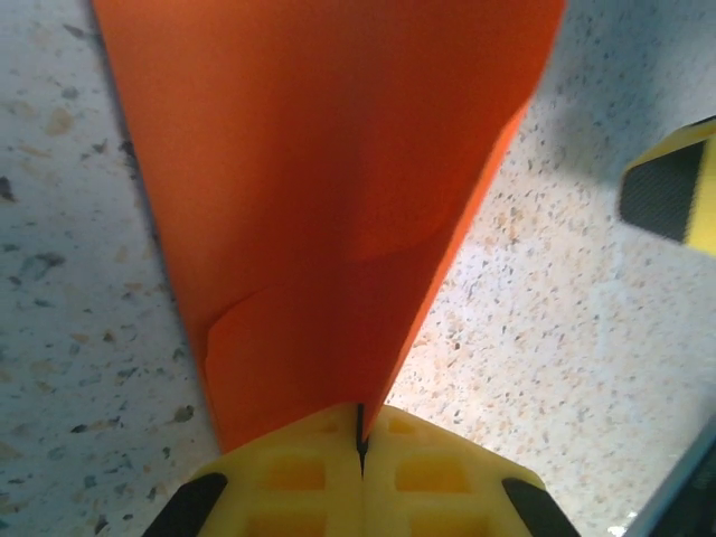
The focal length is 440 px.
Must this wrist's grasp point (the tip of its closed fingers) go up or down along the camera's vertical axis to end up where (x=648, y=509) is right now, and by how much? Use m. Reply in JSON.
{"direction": "down", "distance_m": 0.110}

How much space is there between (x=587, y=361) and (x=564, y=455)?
1.61 inches

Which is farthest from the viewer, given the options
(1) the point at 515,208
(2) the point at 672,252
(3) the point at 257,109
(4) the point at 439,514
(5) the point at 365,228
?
(2) the point at 672,252

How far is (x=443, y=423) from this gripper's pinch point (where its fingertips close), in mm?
47

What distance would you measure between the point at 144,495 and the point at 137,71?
0.076m

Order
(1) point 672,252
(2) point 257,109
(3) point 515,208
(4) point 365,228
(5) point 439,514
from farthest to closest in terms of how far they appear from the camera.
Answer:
1. (1) point 672,252
2. (3) point 515,208
3. (4) point 365,228
4. (2) point 257,109
5. (5) point 439,514

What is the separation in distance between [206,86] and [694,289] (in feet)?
0.900

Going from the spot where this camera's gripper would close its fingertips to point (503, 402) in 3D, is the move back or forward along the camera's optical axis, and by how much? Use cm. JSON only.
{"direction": "forward", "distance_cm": 5.5}

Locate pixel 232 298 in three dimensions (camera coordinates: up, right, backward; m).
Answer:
(-0.006, -0.025, -0.085)

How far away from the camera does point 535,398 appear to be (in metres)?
0.160

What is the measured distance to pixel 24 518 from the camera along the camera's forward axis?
0.071 meters

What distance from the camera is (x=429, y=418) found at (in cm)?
12.7

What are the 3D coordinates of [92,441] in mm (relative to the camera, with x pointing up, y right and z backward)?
(-30, -46, -75)

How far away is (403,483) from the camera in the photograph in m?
0.068

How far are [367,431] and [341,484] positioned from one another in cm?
1.5

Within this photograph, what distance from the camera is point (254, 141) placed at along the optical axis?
0.270 ft

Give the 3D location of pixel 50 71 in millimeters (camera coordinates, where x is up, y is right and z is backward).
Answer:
(29, -45, -64)

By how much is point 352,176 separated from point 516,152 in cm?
6.0

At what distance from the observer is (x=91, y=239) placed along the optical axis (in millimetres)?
70

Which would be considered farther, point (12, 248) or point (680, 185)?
point (680, 185)

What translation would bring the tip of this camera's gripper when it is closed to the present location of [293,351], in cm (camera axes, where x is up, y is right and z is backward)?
(1.6, -1.5, -0.3)

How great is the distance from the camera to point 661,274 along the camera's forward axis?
0.689 feet

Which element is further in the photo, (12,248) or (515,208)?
(515,208)

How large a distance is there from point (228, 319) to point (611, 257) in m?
0.158

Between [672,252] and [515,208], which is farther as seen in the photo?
[672,252]

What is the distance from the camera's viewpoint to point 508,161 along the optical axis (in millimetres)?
128

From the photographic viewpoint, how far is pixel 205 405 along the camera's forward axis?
0.283 ft
